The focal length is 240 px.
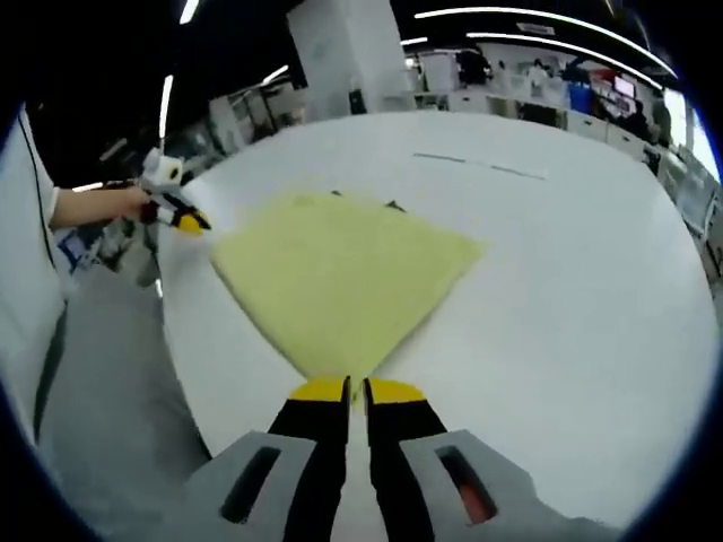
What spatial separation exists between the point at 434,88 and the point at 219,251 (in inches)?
100.31

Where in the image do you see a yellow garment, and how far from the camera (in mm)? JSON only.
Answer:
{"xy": [339, 277], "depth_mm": 242}

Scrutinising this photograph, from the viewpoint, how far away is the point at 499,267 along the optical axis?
0.209 metres

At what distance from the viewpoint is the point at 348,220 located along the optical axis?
316 mm

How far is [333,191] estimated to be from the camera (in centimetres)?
39.9

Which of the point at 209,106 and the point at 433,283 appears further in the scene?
the point at 209,106

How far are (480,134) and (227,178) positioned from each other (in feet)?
3.136

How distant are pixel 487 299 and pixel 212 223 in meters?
0.583

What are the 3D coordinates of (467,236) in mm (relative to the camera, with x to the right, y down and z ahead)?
(125, -40, 251)

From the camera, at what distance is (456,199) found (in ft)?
1.020

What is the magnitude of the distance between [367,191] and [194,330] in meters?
0.336

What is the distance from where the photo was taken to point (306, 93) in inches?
107.72

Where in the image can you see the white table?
(565, 295)

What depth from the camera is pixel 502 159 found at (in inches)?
15.09

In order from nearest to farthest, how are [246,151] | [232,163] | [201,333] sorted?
[201,333] < [232,163] < [246,151]

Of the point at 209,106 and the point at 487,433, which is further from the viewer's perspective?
the point at 209,106

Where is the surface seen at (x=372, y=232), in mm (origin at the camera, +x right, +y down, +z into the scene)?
(18, -48, 284)

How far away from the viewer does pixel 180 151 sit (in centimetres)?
422.7

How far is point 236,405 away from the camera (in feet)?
0.559
